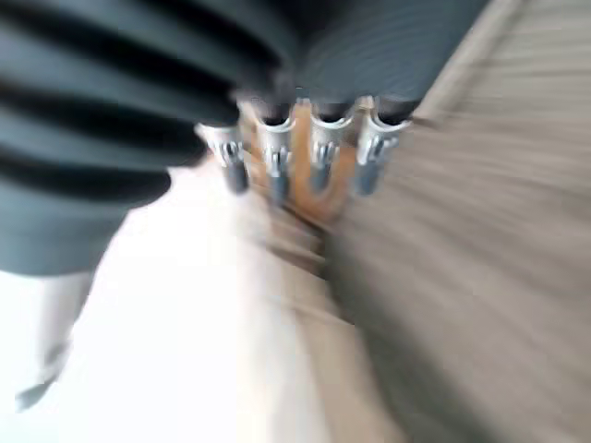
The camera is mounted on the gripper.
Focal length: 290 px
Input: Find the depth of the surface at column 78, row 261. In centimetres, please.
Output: approximately 16.7 centimetres
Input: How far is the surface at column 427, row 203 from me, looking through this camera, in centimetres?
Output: approximately 77.0 centimetres
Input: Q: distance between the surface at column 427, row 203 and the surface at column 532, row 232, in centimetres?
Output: approximately 24.4 centimetres
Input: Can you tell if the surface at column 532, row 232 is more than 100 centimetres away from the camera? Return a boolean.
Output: false
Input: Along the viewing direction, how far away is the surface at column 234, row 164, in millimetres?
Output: approximately 137 millimetres
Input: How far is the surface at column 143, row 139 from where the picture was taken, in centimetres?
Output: approximately 7.8 centimetres
